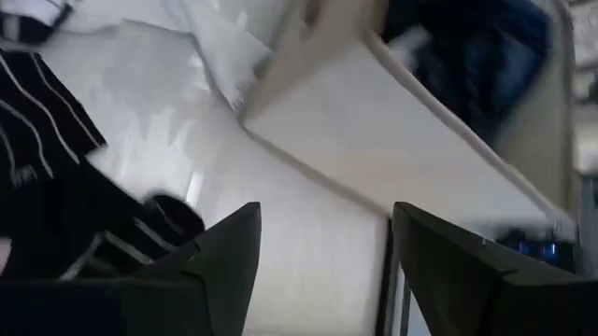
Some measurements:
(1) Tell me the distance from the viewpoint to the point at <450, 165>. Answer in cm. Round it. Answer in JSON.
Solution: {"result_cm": 25}
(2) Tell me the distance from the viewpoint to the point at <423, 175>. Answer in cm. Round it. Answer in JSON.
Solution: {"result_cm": 29}
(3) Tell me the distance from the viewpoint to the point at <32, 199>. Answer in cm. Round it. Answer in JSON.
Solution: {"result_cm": 23}
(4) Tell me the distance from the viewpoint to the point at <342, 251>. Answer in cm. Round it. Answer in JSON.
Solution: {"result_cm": 41}
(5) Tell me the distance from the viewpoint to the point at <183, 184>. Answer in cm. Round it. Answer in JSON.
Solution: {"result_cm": 30}
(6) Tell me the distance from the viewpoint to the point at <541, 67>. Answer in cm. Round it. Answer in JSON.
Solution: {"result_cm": 28}
